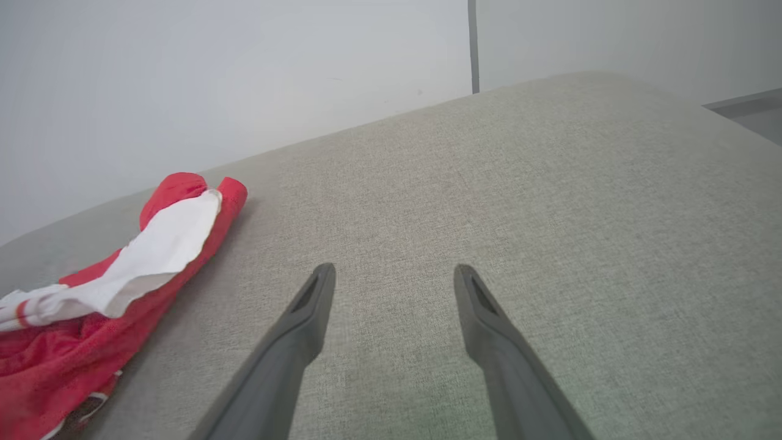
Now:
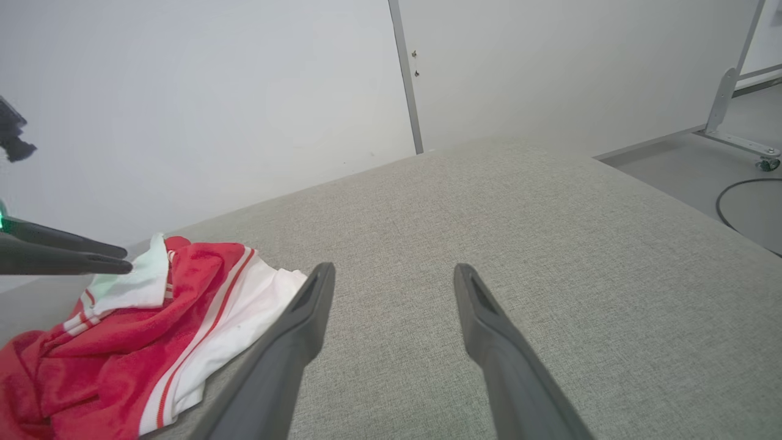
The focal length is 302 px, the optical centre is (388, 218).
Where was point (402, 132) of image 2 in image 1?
[457, 67]
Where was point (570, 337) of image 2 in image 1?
[706, 343]
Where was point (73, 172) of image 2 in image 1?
[106, 102]
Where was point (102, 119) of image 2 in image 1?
[130, 43]
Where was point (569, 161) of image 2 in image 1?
[680, 108]
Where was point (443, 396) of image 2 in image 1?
hidden
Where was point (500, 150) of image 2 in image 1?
[588, 90]
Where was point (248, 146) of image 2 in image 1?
[285, 78]
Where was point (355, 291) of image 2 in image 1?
[415, 254]
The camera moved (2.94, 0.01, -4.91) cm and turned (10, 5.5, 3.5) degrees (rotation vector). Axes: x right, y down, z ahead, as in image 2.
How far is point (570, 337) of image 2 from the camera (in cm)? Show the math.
In image 1: (706, 343)
Lens distortion: too large to triangulate
Depth by eye ≈ 19.0 cm
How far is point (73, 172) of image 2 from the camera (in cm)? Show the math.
In image 1: (106, 102)
Lens distortion: too large to triangulate
Depth by eye ≈ 54.0 cm
